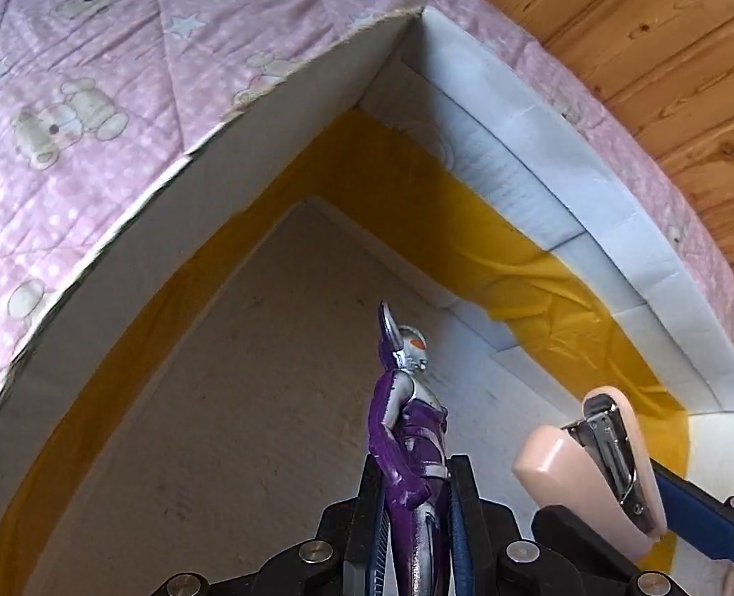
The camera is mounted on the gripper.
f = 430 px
- what is distance of the stapler at pixel (588, 460) to the camera
(in centimeters) Leave out the unit.
= 11.0
- Find how much deeper the surface at (276, 66) is than the surface at (506, 594) in this image. (in centimeters) Leave out the unit.
= 16.8
- Camera distance of the surface at (86, 356), in centimeters? Leave out the unit.
= 7.0
- Between the stapler at pixel (588, 460) and the surface at (326, 144), what's the distance, in centimeters? Leave out the unit.
= 13.8
- Please report the distance between the lens and the surface at (559, 308). (in centimeters) Leave out the unit.
= 17.3
- Camera-to-surface at (326, 144) range, in centimeters? Leave out the unit.
= 15.2
- Depth order question: does the surface at (67, 319) come after the surface at (113, 505) going away from the camera? (Y/N)
= N
